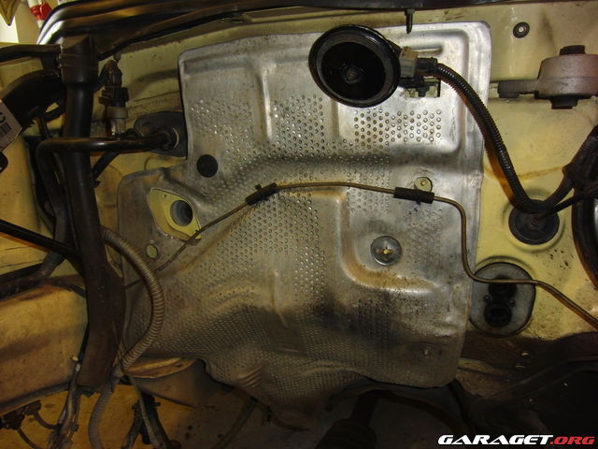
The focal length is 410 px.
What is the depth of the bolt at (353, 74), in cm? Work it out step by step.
Endpoints: (341, 74), (362, 74)
Real span ≈ 2.3 cm
Apparent span = 362 − 341 = 21 px
Distance from the camera = focal length × real span ÷ apparent span = 410 × 2.3 ÷ 21 = 44.9 cm
